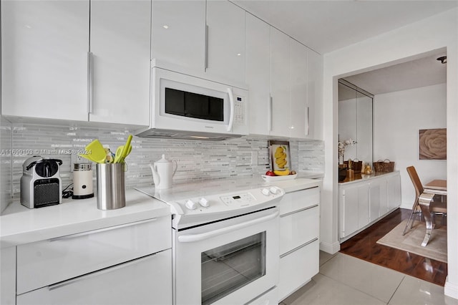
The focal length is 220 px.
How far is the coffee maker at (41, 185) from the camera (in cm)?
114.0
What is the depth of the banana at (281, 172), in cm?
224.2
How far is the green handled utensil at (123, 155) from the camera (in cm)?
116.0
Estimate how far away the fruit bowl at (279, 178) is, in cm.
214.5
